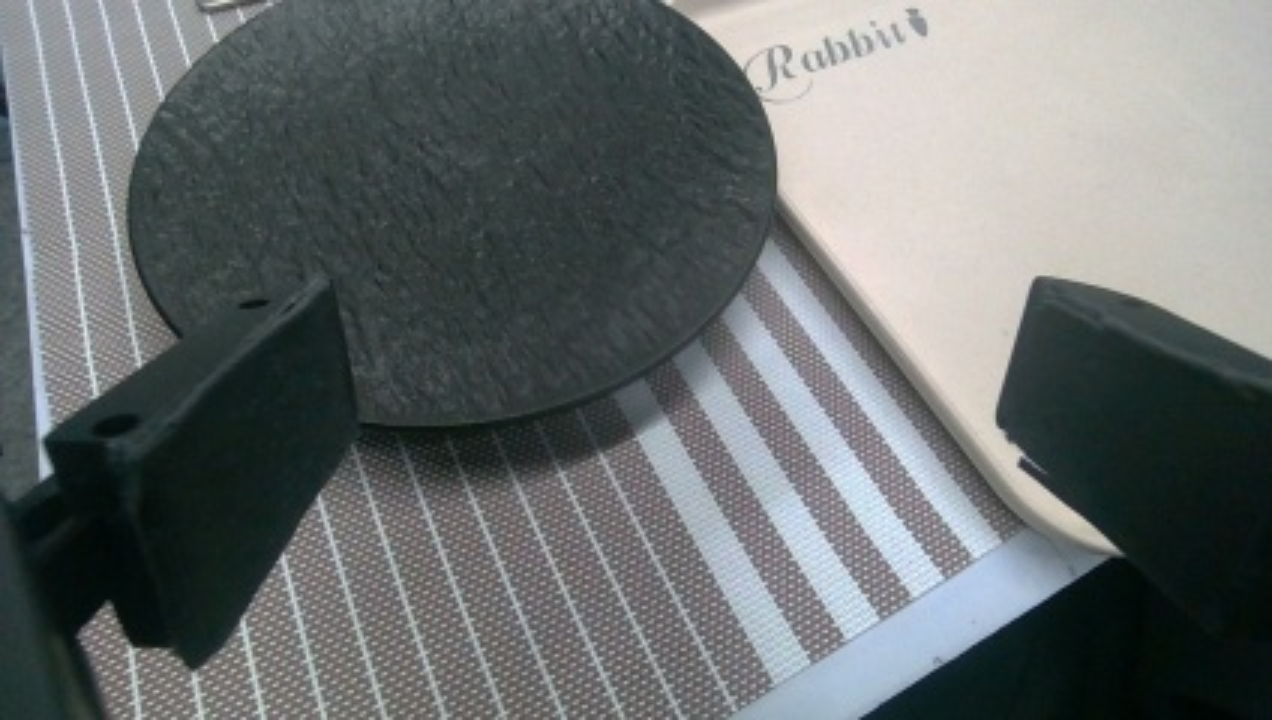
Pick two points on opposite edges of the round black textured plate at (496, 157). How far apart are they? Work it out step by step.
True size ≈ 19.8 cm
Edge pixels: (130, 213), (772, 213)
Size in pixels = 772 − 130 = 642 px
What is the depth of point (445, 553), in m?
0.175
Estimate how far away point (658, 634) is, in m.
0.167
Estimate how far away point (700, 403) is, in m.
0.200
